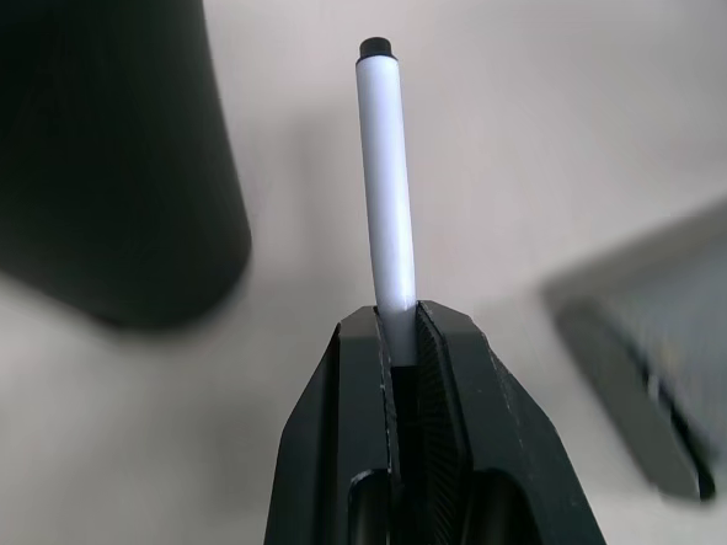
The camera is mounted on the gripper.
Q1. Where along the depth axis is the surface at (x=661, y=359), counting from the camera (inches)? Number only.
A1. 4.9

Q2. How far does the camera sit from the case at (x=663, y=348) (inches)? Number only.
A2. 4.9

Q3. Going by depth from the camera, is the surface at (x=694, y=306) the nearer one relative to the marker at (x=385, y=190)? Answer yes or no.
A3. No

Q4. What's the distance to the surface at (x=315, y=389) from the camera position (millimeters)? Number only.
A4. 70

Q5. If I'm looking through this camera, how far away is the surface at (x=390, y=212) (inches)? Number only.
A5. 3.8

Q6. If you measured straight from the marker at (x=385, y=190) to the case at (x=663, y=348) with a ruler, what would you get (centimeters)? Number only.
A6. 8.6

